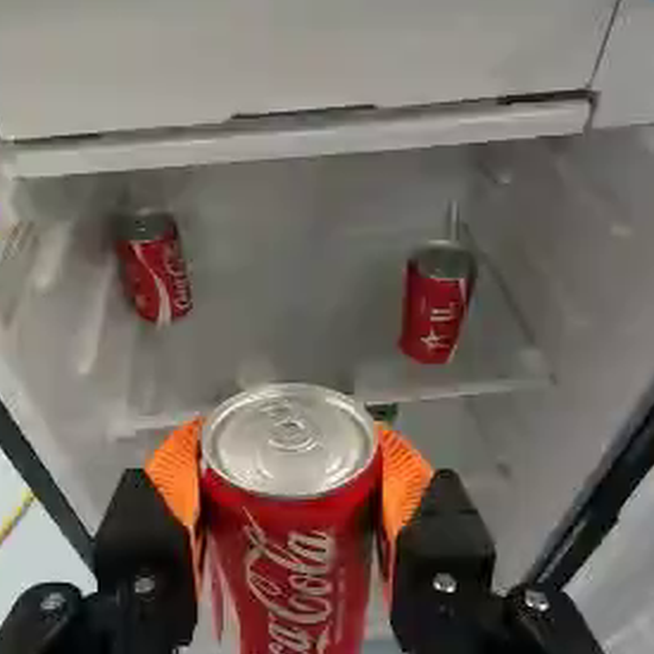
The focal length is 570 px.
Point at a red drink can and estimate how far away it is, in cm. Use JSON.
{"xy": [441, 269], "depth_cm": 47.0}
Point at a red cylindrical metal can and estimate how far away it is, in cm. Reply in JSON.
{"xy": [155, 274], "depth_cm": 53.2}
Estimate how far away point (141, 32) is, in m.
0.27
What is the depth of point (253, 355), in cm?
61.9
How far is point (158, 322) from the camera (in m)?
0.57
